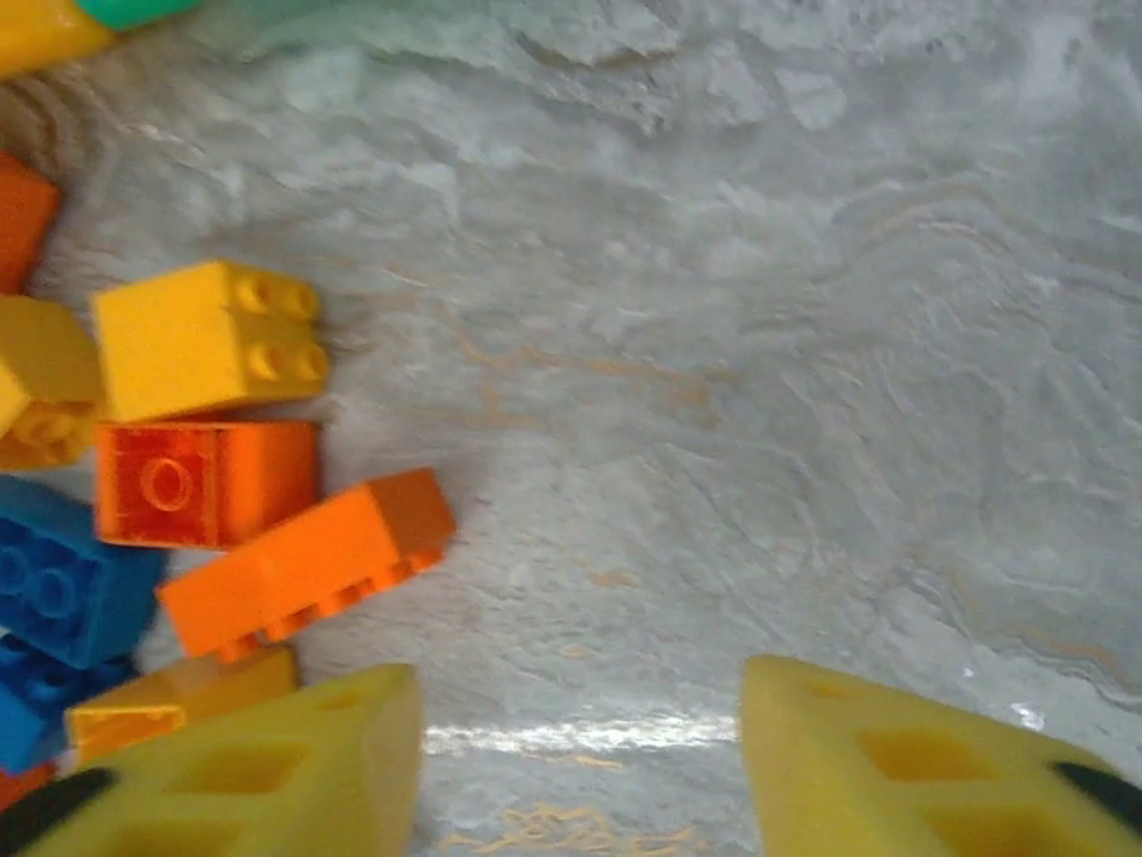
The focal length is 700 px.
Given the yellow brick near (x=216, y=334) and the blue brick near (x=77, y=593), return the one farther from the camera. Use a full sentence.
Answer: Checking the yellow brick near (x=216, y=334) against the blue brick near (x=77, y=593), the farther from the camera turns out to be the blue brick.
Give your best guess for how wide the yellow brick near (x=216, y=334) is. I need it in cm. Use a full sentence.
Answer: From the image, the width of the yellow brick near (x=216, y=334) is estimated at 3 centimeters.
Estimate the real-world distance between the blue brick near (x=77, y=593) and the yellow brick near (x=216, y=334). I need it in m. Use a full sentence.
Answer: The segment joining the blue brick near (x=77, y=593) and the yellow brick near (x=216, y=334) has a length of 0.09 meters.
